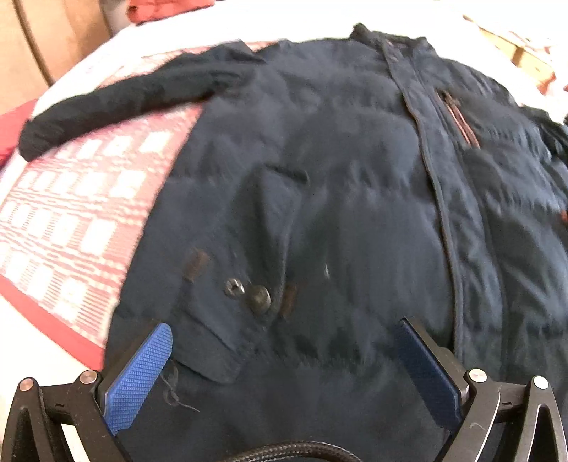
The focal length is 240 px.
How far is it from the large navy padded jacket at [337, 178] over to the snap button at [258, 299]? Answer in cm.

11.9 centimetres

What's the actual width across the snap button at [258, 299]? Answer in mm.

16 millimetres

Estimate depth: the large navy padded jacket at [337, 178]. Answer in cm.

19.3 centimetres

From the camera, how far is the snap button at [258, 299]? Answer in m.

0.156 metres

